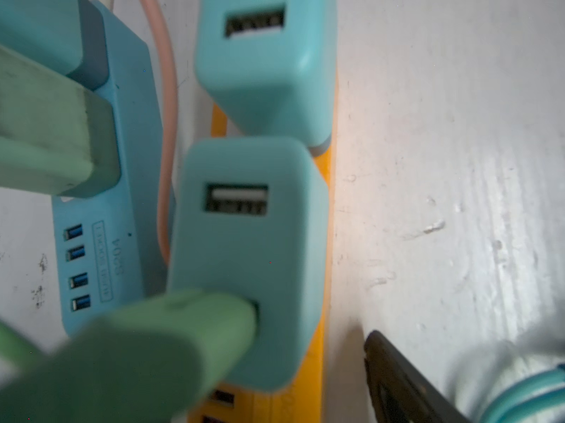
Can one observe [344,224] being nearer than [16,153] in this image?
No

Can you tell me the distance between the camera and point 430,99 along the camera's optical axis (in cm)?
10.6

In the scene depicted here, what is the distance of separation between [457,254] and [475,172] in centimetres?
3.2

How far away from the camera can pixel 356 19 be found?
117 millimetres

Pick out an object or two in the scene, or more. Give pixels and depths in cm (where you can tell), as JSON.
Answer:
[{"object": "green USB plug", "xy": [170, 329], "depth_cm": 3.2}, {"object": "teal cube adapter", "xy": [249, 239]}]

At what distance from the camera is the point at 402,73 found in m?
0.11

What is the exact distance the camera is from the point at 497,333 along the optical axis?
9.5 cm

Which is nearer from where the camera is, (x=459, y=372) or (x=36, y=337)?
(x=459, y=372)

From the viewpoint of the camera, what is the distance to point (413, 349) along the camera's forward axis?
0.329 ft

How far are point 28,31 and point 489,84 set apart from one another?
18.0cm

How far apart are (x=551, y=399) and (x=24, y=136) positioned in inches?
7.47

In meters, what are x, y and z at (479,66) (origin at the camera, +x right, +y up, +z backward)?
(0.083, 0.057, -0.103)

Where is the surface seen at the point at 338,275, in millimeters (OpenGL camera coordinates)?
(25, -27, -109)

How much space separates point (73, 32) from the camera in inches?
3.80

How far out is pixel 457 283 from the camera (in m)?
0.10

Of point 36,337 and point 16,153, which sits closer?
point 16,153

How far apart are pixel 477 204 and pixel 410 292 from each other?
0.04 meters

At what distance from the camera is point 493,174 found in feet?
0.32
